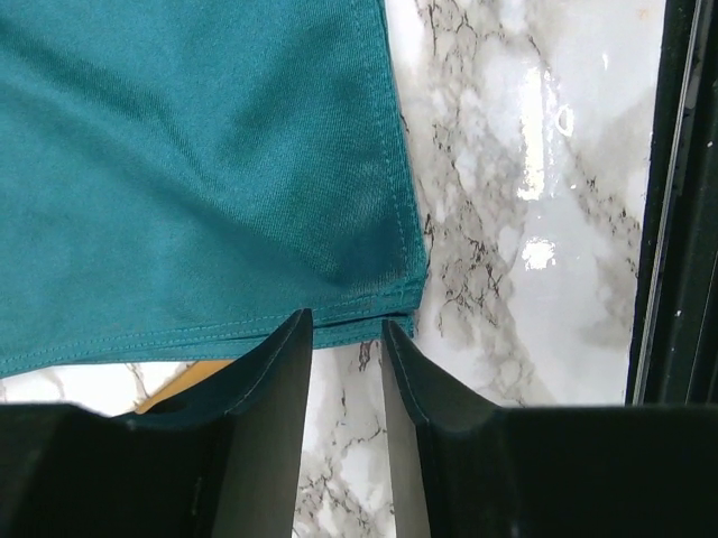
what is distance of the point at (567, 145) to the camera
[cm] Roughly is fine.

14 centimeters

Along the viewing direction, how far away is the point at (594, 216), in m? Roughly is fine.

0.15 meters

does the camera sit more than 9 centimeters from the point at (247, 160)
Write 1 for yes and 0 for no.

1

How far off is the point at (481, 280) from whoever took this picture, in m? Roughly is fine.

0.16 meters

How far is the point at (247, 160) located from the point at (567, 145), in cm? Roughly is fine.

11 centimeters

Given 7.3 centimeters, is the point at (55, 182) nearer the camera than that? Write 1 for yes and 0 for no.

0

